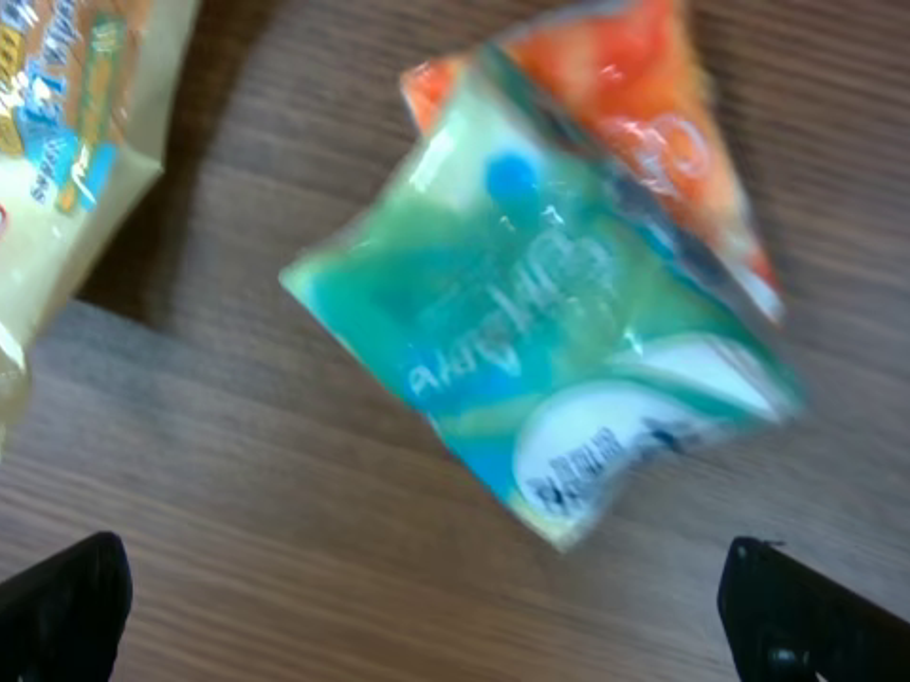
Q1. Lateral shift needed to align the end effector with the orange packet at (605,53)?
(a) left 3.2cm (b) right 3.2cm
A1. (b)

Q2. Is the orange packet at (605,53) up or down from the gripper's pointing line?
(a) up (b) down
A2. (a)

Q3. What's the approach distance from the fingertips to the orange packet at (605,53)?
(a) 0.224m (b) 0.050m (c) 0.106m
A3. (b)

